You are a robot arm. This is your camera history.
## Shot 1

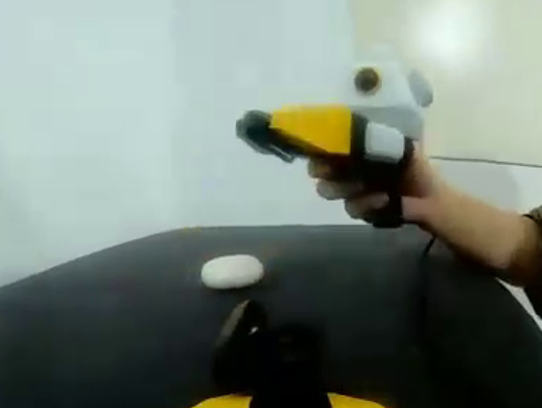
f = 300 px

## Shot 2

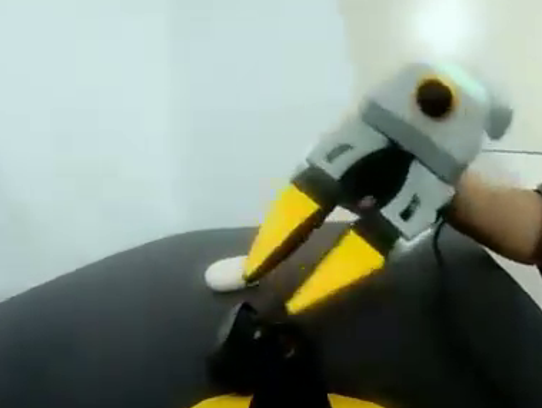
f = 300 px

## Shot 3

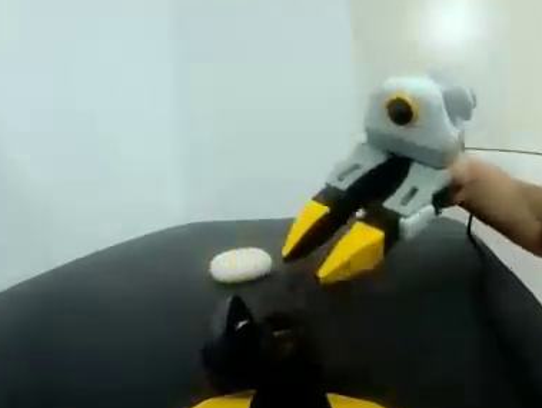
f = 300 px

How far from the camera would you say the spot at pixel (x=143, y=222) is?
690mm
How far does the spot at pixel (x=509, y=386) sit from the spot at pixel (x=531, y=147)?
613mm
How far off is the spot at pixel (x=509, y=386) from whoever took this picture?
90mm
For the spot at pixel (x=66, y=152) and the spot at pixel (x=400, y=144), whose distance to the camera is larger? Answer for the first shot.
the spot at pixel (x=66, y=152)
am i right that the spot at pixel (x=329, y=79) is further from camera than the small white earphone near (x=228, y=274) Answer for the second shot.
yes
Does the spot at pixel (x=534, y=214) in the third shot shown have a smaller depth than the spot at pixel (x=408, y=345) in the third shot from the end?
no
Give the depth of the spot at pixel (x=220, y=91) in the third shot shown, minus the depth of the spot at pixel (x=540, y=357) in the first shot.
624mm
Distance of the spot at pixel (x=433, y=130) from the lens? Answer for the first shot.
562mm
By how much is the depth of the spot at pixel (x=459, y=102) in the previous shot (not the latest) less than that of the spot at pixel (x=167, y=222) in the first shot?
648mm
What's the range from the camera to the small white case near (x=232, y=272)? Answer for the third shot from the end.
287mm
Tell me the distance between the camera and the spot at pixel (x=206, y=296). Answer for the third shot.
261mm
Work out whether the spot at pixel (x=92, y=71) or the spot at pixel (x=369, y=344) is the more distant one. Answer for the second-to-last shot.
the spot at pixel (x=92, y=71)
